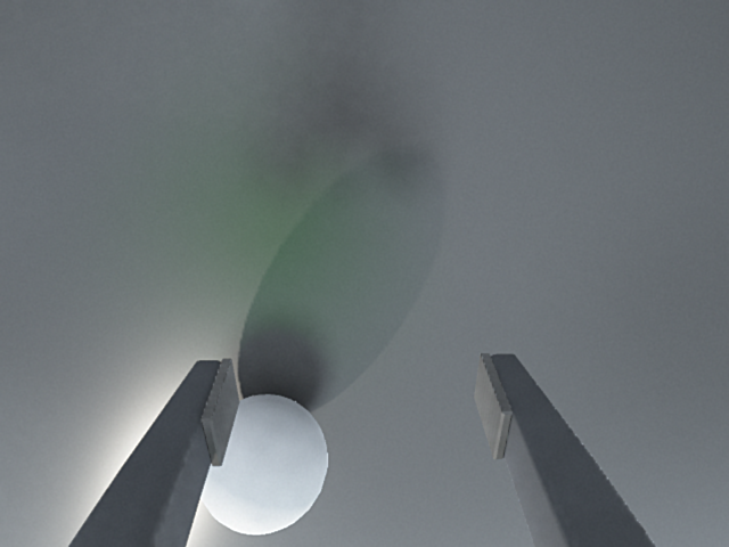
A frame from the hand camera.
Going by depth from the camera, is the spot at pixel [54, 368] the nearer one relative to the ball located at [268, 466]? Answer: No
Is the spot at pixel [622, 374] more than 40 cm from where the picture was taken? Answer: No
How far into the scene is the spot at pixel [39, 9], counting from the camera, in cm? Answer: 14.1
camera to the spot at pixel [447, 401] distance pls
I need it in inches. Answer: 9.4
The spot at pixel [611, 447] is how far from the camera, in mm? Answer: 264
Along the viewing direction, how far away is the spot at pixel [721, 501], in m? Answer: 0.298
